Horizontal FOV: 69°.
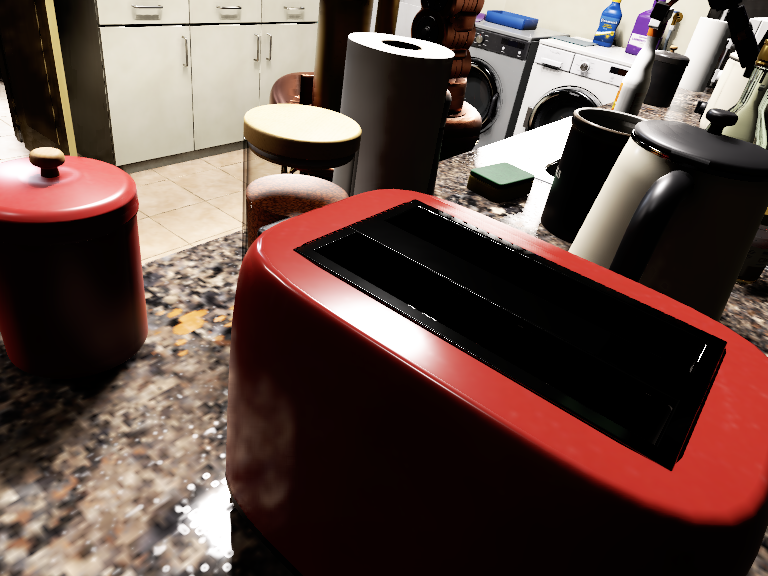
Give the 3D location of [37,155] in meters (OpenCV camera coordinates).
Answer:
(-0.234, -0.090, 0.375)

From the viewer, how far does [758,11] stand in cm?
202.6

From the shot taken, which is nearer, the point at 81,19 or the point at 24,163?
the point at 24,163

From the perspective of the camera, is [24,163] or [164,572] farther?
[24,163]

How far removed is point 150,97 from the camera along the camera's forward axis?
2.704 meters

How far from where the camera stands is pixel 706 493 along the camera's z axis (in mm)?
181

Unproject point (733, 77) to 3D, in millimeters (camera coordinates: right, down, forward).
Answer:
(847, -510, 1343)

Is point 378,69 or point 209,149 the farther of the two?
point 209,149

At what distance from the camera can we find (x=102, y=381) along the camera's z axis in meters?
0.433

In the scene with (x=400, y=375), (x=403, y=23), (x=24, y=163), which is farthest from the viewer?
(x=403, y=23)

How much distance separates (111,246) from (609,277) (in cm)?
33.1

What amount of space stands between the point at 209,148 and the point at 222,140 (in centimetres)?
8.7

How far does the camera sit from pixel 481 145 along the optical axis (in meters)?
3.476

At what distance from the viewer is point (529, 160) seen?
3.415ft

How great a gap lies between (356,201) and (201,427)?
0.694 ft

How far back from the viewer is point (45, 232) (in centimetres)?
35.8

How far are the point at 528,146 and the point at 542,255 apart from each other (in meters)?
0.891

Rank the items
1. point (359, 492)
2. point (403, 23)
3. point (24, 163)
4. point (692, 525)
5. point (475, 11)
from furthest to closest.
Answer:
1. point (403, 23)
2. point (475, 11)
3. point (24, 163)
4. point (359, 492)
5. point (692, 525)

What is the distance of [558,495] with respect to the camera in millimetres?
186

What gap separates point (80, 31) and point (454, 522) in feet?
9.640

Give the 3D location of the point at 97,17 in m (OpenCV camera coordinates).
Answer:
(-1.224, -1.156, 2.367)

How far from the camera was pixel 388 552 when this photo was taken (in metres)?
0.253

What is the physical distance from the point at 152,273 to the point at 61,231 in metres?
0.204
